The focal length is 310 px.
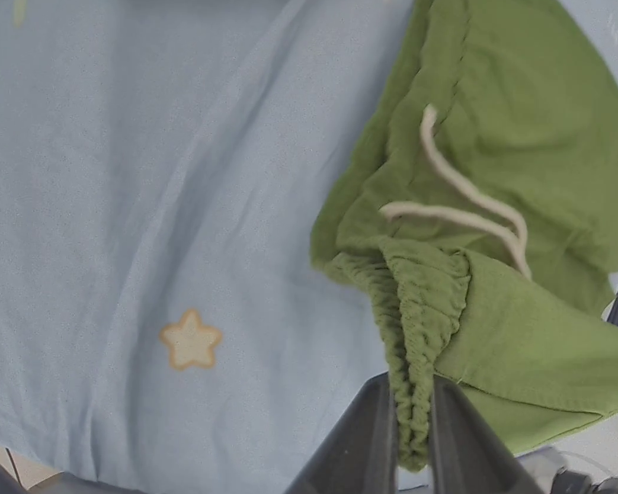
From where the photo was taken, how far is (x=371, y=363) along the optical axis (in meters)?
0.224

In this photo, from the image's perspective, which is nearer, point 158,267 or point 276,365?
point 158,267

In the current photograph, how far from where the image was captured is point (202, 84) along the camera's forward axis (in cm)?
14.8

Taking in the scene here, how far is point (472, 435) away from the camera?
0.059 metres

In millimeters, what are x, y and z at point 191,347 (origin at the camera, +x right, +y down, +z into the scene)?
(-71, 58, 182)

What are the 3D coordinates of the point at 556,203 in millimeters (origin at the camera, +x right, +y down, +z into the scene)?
(214, -36, 209)

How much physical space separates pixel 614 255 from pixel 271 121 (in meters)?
0.468

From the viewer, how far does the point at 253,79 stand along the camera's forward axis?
0.153m

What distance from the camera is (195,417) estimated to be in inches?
7.55

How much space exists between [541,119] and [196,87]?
0.802 ft

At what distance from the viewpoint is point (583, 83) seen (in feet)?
0.685

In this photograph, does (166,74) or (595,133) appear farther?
(595,133)

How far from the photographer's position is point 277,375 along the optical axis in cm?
20.2

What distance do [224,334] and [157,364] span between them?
44mm

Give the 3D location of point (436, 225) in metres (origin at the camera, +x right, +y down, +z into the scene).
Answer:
(0.082, -0.013, 0.187)

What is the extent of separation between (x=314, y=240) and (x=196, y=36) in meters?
0.126

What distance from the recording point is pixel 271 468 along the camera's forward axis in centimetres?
21.9

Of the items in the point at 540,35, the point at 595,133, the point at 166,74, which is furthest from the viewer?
the point at 595,133

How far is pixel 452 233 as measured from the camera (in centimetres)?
19.3

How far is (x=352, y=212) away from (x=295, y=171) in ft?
0.130

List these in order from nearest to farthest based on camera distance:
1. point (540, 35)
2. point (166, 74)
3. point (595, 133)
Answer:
point (166, 74), point (540, 35), point (595, 133)

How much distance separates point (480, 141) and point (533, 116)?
65 mm
